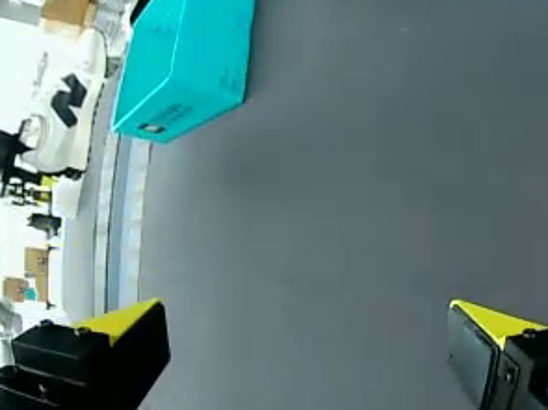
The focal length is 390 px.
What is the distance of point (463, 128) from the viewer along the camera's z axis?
323mm

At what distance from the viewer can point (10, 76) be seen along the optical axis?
3.622 meters

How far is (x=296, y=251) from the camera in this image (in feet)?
1.618

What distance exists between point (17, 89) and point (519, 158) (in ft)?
15.837

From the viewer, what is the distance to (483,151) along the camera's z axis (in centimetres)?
30.5

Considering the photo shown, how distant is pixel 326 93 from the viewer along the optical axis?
0.479m

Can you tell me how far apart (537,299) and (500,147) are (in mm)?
134

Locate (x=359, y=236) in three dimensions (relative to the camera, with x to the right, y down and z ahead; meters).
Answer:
(0.091, 0.035, 0.412)

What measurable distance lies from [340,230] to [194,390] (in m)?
0.477

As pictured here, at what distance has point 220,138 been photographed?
692mm

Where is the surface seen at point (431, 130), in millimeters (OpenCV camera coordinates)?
(152, -70, 351)

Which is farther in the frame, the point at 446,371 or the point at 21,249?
the point at 21,249

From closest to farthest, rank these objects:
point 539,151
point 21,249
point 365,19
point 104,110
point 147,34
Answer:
point 539,151
point 365,19
point 147,34
point 104,110
point 21,249

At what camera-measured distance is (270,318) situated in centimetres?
52.2

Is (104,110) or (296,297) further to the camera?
(104,110)

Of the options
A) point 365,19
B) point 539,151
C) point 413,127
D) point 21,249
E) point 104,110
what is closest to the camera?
point 539,151

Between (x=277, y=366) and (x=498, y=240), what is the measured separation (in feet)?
1.106

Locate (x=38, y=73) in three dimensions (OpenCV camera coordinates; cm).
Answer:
(-265.3, -136.8, 358.1)

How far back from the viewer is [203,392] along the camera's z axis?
2.171 ft

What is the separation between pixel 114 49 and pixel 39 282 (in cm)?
289.5

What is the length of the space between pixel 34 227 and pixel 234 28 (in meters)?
3.977

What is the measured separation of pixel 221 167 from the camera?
670 mm

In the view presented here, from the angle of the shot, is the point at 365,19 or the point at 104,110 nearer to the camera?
the point at 365,19
